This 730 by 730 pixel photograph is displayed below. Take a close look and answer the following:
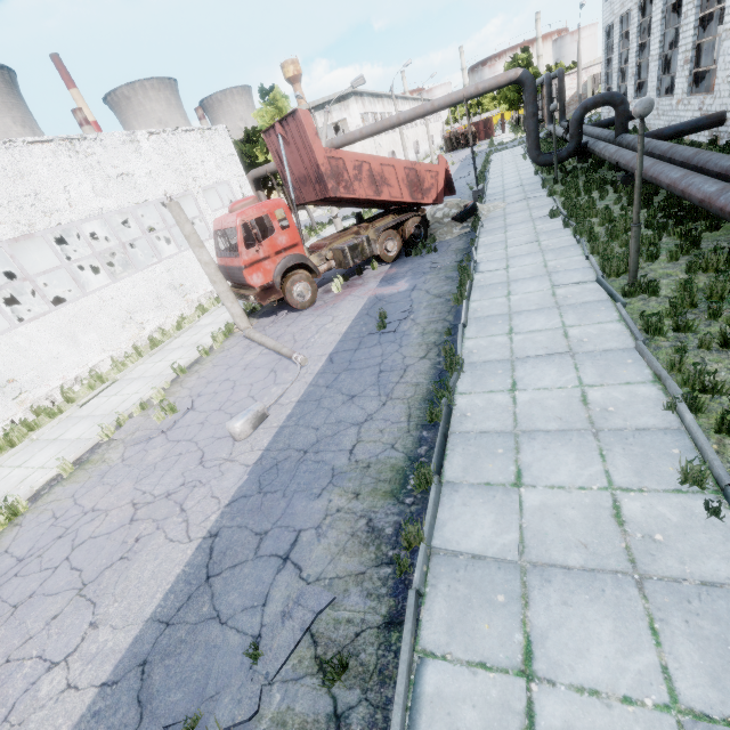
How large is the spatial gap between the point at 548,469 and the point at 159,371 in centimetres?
1224

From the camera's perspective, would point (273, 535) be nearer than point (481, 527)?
No

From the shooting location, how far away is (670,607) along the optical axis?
320cm

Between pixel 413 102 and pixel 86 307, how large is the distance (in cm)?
7091

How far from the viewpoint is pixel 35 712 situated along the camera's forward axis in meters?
4.07

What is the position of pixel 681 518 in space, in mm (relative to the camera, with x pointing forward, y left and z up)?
(3773, -3272, -1586)

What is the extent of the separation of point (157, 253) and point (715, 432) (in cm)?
1961

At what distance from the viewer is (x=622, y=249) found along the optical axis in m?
8.80

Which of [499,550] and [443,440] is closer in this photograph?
[499,550]

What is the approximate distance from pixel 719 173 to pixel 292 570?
13.3 meters

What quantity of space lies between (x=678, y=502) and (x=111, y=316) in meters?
17.7

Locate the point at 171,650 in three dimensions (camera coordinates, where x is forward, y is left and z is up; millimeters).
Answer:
(4195, 2222, -3284)

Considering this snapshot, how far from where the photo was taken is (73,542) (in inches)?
248

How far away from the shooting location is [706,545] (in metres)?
3.51

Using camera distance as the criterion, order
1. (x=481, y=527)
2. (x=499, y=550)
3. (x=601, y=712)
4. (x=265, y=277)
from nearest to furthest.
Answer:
1. (x=601, y=712)
2. (x=499, y=550)
3. (x=481, y=527)
4. (x=265, y=277)

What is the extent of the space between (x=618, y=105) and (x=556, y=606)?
2201cm

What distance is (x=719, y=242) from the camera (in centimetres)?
841

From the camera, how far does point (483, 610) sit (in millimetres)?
3605

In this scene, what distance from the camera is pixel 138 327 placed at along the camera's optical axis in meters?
15.7

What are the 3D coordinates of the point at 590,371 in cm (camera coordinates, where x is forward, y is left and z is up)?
(605, -374, -10)

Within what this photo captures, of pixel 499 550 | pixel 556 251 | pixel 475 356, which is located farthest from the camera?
pixel 556 251

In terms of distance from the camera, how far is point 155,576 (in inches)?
203

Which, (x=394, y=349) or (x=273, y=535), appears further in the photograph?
(x=394, y=349)
